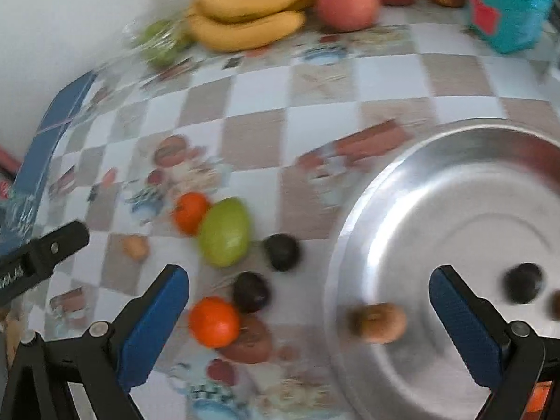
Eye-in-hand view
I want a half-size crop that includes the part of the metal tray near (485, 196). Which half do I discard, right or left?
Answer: left
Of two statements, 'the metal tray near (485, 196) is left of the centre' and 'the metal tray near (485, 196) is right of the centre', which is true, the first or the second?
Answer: the second
